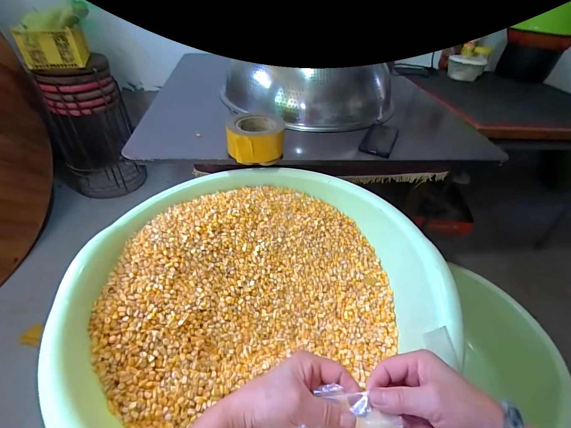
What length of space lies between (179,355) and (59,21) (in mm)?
1241

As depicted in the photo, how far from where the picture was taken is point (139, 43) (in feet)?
4.574

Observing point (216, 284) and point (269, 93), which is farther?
point (269, 93)

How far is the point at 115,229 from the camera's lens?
52.6cm

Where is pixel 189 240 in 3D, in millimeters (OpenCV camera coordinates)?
(-179, 50, 549)

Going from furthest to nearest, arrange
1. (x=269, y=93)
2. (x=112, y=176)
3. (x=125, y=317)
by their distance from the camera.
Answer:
(x=112, y=176)
(x=269, y=93)
(x=125, y=317)

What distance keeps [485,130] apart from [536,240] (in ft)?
2.794

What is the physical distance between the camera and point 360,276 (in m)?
0.582

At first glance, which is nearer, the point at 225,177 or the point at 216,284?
the point at 216,284

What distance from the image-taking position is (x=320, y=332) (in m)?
0.551

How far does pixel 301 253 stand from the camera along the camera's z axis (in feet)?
1.960

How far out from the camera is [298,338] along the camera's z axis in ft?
1.757

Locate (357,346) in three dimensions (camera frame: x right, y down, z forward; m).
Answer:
(0.127, 0.234, 0.517)

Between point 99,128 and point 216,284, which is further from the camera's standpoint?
point 99,128

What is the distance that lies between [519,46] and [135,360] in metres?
1.821

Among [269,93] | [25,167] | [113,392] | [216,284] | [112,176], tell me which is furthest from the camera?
[112,176]

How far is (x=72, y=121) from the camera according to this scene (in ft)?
4.015

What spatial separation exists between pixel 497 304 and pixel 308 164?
76.9cm

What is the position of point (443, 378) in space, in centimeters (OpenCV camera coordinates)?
(13.6, 14.1, 25.2)

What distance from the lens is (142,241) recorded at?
1.730 feet

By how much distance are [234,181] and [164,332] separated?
336mm

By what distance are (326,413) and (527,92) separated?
165.1cm

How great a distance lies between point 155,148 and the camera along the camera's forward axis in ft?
2.162
